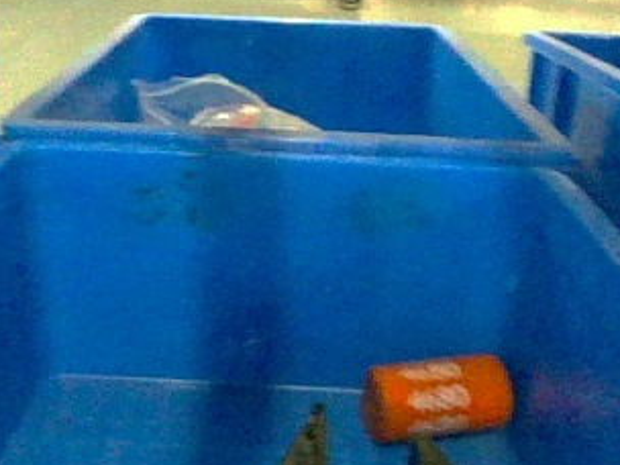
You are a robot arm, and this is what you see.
Range to the orange cap?
Answer: approx. 466 millimeters
Is the breadth of the orange cap smaller than 90 millimeters? Write 1 for yes and 0 for no.
Answer: 1
How long is the orange cap at its longest point?
Answer: approx. 86 millimeters
